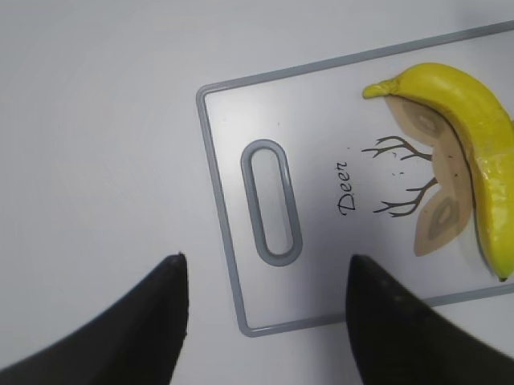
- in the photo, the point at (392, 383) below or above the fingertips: Below
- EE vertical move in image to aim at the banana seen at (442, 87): Up
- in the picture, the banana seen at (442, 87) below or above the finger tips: Above
